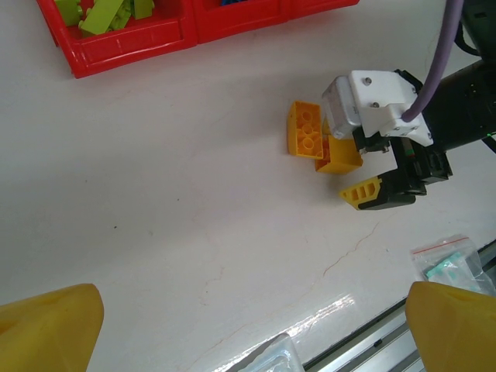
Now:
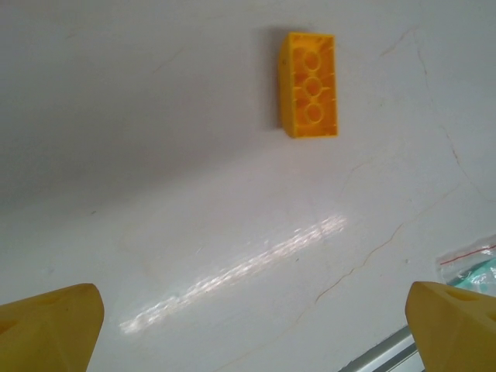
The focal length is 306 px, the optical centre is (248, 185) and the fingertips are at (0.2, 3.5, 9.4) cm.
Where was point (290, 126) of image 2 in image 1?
[293, 149]
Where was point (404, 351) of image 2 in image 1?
[399, 328]
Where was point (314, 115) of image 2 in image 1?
[308, 145]
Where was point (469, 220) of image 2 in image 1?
[428, 223]
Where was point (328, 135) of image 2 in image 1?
[317, 156]
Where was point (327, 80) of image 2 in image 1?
[316, 127]
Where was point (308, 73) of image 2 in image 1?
[304, 122]
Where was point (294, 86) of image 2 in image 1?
[297, 128]
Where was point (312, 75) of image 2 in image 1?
[307, 123]
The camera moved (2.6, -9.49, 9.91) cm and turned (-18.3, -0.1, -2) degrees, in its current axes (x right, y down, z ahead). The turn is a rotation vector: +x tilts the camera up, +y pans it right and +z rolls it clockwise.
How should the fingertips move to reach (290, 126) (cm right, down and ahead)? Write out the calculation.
Same point in image 1: (293, 149)
Lens distortion: small
With the camera's turn undone = (293, 149) rotated by (18.3, 0.1, 2) degrees = (301, 44)
Disparity in y = 44 − 126 = -82 px
Pixels from centre = 44 − 185 = -141 px
Depth = (focal length × move down − pixels from centre × move ahead) / disparity = (306 × (-9.49) − (-141) × 9.91) / (-82) = (-2903.94 − (-1397.31)) / (-82) = -1506.63 / (-82) = 18.4 cm
Right of the camera = (x − centre x) × depth / focal length = (290 − 248) × 18.4 / 306 = 2.5 cm
Down from the camera = (y − centre y) × depth / focal length = (126 − 185) × 18.4 / 306 = -3.5 cm
From the fingertips = (right, down, depth) − fingertips = (2.5, -3.5, 18.4) − (0.2, 3.5, 9.4) = (2.3, -7.0, 9.0) cm
Would the fingertips close on that exact spot? no
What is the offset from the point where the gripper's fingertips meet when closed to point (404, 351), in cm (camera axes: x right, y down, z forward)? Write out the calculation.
Same point in image 1: (399, 328)
Lens distortion: small
With the camera's turn undone = (399, 328) rotated by (18.3, 0.1, 2) degrees = (383, 226)
Disparity in y = 226 − 351 = -125 px
Pixels from centre = 226 − 185 = 41 px
Depth = (focal length × move down − pixels from centre × move ahead) / disparity = (306 × (-9.49) − 41 × 9.91) / (-125) = (-2903.94 − 406.31) / (-125) = -3310.25 / (-125) = 26.5 cm
Right of the camera ≈ 13.7 cm
Down from the camera ≈ 14.6 cm
From the fingertips = (right, down, depth) − fingertips = (13.7, 14.6, 26.5) − (0.2, 3.5, 9.4) = (13.5, 11.1, 17.1) cm
Would the fingertips close on that exact spot? no
